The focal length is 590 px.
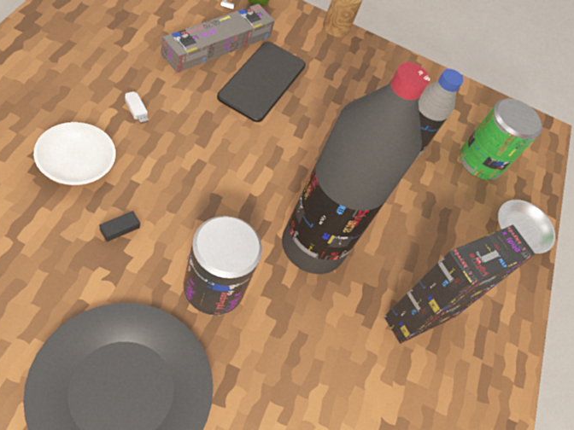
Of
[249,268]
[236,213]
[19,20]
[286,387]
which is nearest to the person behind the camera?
[249,268]

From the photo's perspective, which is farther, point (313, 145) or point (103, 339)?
point (313, 145)

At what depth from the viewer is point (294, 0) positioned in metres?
1.031

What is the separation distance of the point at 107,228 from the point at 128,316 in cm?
11.5

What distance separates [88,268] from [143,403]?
17.1cm

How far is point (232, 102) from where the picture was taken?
2.818 feet

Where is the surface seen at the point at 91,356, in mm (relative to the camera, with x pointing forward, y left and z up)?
(625, 209, -151)

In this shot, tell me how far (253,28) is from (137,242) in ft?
1.320

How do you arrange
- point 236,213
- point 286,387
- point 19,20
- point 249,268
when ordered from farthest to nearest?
point 19,20
point 236,213
point 286,387
point 249,268

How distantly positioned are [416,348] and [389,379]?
0.187 ft

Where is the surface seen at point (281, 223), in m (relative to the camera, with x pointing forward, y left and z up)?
(0.779, 0.007, -0.011)

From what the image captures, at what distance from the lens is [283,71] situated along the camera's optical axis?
3.016ft

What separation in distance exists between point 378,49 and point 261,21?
218 mm

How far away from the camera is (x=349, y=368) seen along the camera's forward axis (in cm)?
69.5

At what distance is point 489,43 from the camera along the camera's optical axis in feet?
8.235

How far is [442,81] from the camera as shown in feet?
2.588

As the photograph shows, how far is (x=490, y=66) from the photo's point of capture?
242.6 centimetres

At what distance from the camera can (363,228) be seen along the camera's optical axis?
0.671m

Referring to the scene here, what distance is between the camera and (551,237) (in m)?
0.863

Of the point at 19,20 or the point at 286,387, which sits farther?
the point at 19,20

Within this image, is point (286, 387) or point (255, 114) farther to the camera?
point (255, 114)

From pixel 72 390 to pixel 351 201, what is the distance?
0.348 metres

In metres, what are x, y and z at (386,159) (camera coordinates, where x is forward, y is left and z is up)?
(0.557, -0.094, 0.052)
